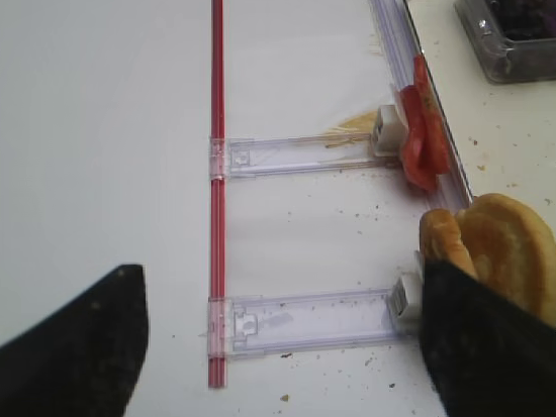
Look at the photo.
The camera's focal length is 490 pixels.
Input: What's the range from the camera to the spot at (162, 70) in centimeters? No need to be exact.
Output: I'd estimate 46 cm.
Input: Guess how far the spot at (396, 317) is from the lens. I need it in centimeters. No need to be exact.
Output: About 32 cm from the camera.
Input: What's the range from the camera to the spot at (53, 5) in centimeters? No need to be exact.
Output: Approximately 51 cm.
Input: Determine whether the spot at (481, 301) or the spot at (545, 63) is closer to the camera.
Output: The nearer one is the spot at (481, 301).
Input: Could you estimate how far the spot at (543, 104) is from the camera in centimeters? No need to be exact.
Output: I'd estimate 42 cm.
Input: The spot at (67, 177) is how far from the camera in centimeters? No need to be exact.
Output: Approximately 40 cm.
